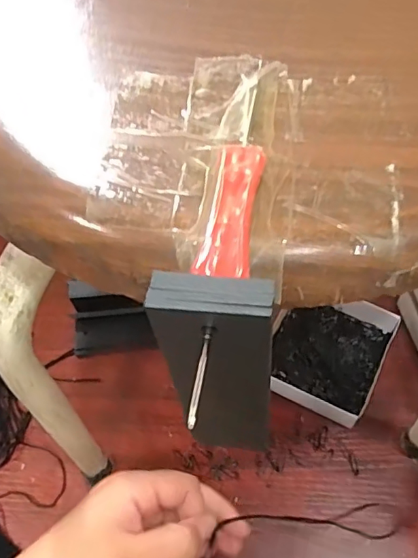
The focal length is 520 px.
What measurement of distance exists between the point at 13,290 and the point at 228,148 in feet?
0.33

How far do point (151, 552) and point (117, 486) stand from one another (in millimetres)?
41

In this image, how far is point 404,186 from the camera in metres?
0.17

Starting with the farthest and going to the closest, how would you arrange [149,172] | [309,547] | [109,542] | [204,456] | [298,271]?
[204,456] → [309,547] → [109,542] → [149,172] → [298,271]

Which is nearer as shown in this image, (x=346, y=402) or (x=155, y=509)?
(x=155, y=509)

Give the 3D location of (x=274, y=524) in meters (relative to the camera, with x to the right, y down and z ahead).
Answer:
(0.051, 0.189, 0.380)

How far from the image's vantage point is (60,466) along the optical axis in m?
0.42

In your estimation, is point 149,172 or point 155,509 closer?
point 149,172

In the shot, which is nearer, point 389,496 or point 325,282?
point 325,282

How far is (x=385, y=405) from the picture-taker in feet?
1.41

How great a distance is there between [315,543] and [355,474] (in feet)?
0.20

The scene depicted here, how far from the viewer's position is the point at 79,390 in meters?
0.45

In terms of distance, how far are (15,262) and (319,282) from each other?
0.12 m

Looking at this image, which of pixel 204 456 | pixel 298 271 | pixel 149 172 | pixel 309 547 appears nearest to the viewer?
pixel 298 271

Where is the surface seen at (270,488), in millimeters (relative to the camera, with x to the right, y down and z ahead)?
(49, 166, 395)

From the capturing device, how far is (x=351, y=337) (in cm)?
45.7

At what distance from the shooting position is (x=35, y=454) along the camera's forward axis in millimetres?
428

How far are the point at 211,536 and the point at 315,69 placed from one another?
25.5 cm

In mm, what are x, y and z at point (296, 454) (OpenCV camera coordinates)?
(72, 144, 409)

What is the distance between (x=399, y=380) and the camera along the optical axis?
440 millimetres

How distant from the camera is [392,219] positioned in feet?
0.53

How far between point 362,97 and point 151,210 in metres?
0.10

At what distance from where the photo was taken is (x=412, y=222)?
0.526 feet
